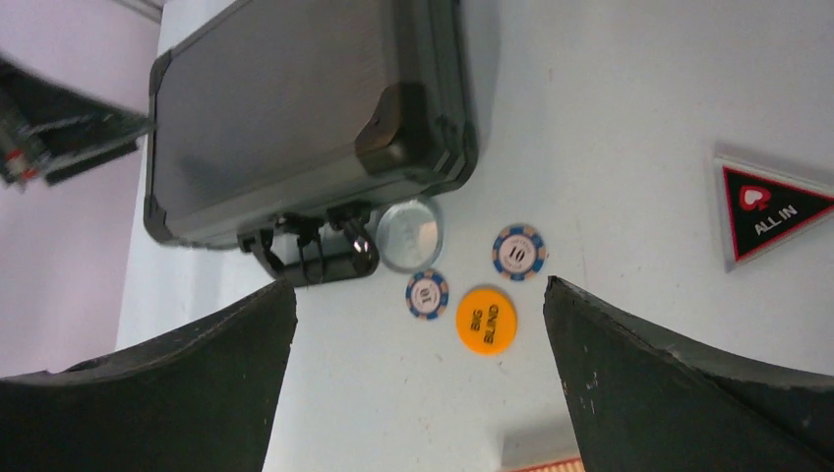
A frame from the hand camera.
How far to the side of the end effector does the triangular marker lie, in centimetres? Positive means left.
-19.7
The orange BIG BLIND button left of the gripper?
No.
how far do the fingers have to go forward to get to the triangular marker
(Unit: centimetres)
8.0
